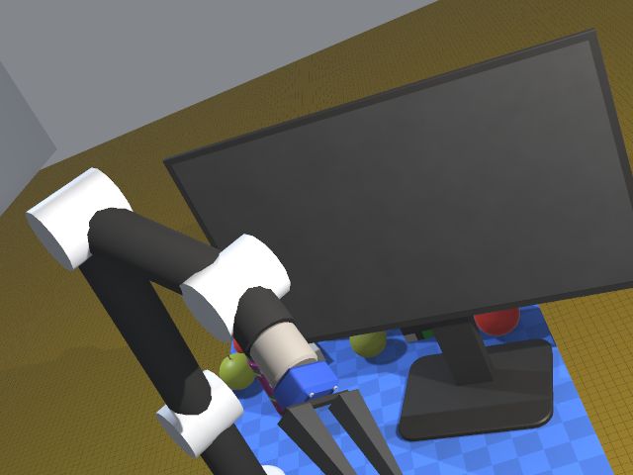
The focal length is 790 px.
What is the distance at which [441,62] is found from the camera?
451.5 cm

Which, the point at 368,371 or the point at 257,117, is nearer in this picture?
the point at 368,371

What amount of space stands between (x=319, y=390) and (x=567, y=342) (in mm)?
1695

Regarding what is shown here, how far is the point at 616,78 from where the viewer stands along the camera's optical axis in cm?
348.5

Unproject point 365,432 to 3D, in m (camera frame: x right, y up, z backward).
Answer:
(0.046, -0.183, -0.743)

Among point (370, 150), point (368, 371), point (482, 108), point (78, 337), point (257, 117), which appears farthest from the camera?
point (257, 117)

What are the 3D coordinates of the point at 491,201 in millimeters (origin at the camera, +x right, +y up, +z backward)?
(212, 44, -962)

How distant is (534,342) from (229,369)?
511 mm

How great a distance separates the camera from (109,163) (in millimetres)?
5533

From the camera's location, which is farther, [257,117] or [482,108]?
[257,117]

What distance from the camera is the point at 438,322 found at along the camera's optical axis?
110.3cm

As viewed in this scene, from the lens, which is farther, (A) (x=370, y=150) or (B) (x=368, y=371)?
(B) (x=368, y=371)

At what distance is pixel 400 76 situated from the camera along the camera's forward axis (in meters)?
4.604

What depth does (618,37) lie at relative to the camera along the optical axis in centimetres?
383.0

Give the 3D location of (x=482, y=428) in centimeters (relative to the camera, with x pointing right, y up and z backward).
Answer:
(22.5, -26.0, -107.7)

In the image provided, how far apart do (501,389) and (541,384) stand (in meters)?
0.056

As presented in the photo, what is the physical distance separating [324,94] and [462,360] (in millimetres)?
3899

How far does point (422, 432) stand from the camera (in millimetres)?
1116

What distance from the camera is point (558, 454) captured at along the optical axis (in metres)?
1.004

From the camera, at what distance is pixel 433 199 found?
979mm

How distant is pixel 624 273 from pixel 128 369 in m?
2.490

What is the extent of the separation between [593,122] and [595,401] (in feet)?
4.496

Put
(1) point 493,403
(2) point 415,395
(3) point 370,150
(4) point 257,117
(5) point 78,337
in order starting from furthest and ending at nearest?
(4) point 257,117, (5) point 78,337, (2) point 415,395, (1) point 493,403, (3) point 370,150
